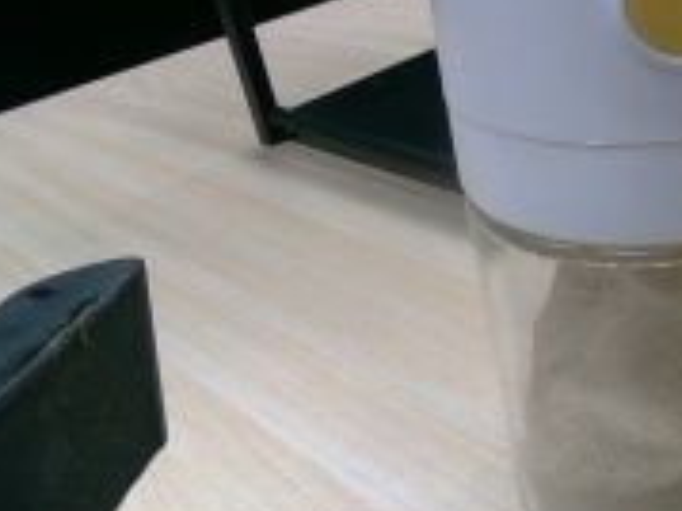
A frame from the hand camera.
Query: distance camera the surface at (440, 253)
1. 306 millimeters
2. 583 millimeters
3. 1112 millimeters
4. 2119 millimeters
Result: 1. 306 millimeters
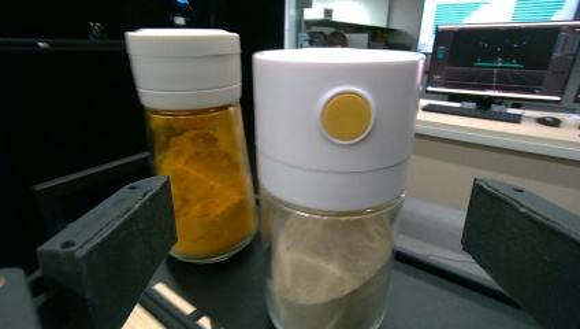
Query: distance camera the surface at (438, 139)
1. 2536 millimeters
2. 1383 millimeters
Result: 2. 1383 millimeters
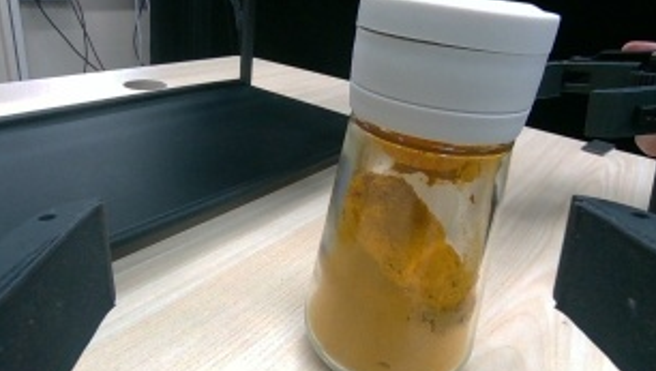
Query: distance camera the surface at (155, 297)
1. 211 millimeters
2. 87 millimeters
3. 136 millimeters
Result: 1. 211 millimeters
